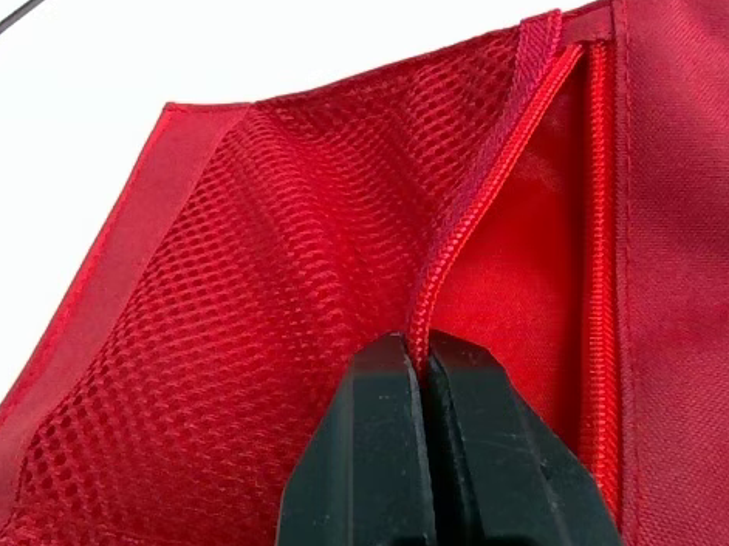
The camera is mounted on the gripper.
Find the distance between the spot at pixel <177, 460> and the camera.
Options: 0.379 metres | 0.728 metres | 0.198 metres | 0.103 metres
0.103 metres
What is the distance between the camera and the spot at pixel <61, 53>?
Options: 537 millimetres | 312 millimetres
312 millimetres
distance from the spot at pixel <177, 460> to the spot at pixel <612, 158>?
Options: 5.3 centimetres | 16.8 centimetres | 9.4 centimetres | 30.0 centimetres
9.4 centimetres
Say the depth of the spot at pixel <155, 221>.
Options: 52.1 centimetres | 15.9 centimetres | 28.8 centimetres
15.9 centimetres
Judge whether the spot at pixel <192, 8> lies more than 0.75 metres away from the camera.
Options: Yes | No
No
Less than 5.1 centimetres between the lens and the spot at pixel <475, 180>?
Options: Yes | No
No
